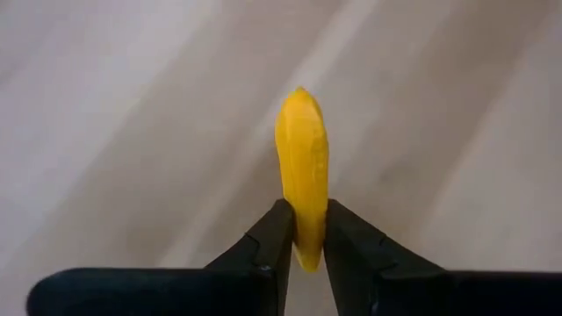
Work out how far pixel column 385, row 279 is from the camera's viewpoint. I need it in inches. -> Approx. 2.0 in
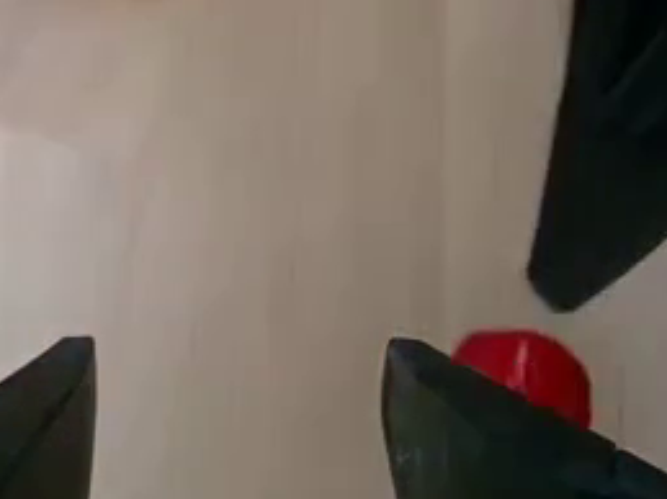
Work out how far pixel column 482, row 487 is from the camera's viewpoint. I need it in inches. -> Approx. 3.2 in
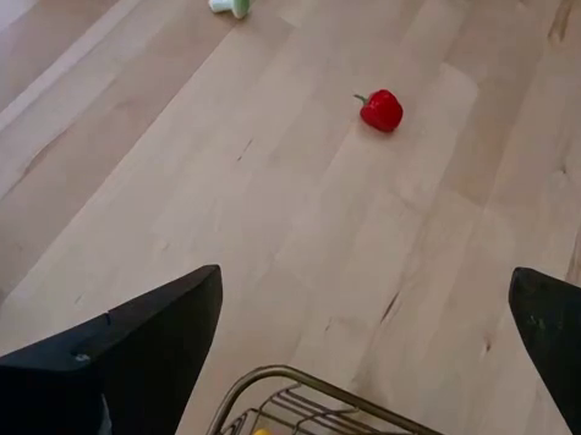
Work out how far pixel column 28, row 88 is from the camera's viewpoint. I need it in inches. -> Approx. 12.8 in
